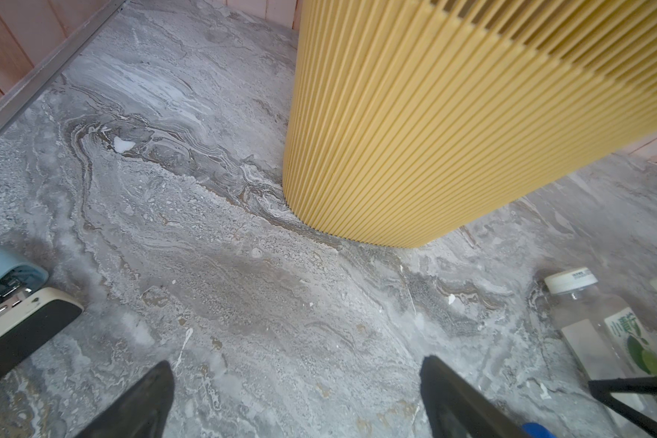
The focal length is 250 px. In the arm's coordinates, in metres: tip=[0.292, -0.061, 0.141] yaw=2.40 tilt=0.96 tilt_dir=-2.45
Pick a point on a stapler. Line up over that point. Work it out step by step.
Stapler: at (4, 314)
Spot straight below the gripper: (261, 373)
Error right in the image ≈ -0.175 m
Error up in the image ≈ 0.033 m
Image right, in the arm's axes = (cos(yaw), sin(yaw)) = (cos(2.40), sin(2.40)) = (-0.737, 0.675)
Image up, in the arm's axes = (-sin(yaw), cos(yaw)) = (-0.675, -0.737)
Move = error right · image right + error up · image up = -0.175 · (-0.737, 0.675) + 0.033 · (-0.675, -0.737) = (0.107, -0.142) m
New position = tip + move = (0.292, -0.061) + (0.107, -0.142) = (0.399, -0.203) m
Distance to move = √(0.107² + (-0.142)²) = 0.178 m
Already lined up (within 0.02 m)? 0.178 ≥ 0.02, so no
